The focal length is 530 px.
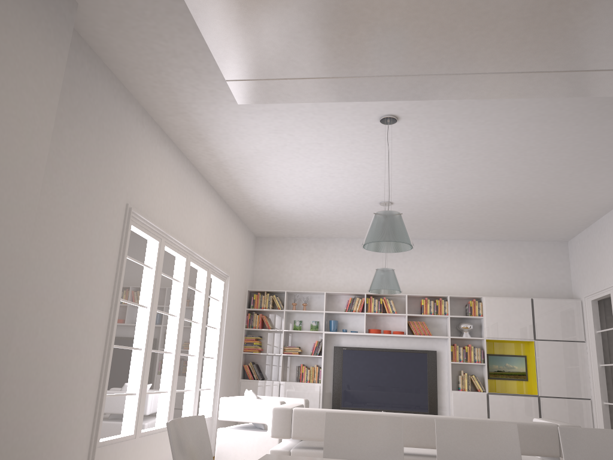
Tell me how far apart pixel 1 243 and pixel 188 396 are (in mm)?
4065

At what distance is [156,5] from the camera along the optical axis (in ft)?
11.8

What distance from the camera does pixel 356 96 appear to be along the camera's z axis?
14.1ft

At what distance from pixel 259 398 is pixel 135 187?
3527 mm

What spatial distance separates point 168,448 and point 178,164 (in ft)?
10.1

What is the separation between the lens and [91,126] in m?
4.15

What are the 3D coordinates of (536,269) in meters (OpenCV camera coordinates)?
(3.84, 0.84, 8.87)

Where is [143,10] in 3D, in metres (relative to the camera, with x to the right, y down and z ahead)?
(-1.12, -1.44, 3.67)

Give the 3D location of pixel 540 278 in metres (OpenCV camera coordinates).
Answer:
(3.88, 1.00, 8.82)

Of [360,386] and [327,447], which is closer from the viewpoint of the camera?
[327,447]

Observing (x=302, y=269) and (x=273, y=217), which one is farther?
(x=302, y=269)

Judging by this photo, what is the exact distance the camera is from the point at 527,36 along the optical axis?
3.45 meters

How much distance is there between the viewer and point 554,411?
25.8ft

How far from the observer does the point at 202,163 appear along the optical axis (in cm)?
634

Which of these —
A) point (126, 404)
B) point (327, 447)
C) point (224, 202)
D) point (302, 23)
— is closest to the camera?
point (327, 447)

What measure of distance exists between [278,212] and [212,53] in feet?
14.6

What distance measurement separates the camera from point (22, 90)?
308 centimetres

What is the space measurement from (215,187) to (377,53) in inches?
155

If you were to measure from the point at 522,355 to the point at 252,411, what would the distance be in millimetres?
4684

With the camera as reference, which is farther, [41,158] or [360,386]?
[360,386]

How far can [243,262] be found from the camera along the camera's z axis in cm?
877

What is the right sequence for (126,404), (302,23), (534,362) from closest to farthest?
(302,23), (126,404), (534,362)

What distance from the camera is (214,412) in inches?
287
